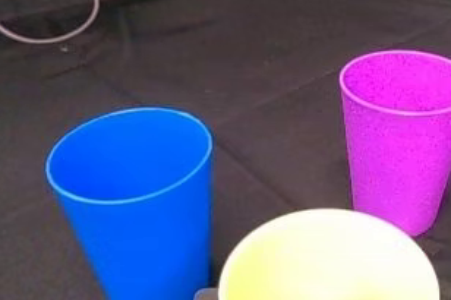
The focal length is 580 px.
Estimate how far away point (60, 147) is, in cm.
22.9
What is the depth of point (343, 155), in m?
0.361
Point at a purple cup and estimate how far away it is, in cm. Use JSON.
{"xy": [407, 98], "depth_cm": 30.9}
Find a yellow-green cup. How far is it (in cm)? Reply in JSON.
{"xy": [325, 291], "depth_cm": 20.0}
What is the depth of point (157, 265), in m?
0.225
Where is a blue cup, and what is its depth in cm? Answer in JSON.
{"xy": [128, 174], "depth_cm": 26.3}
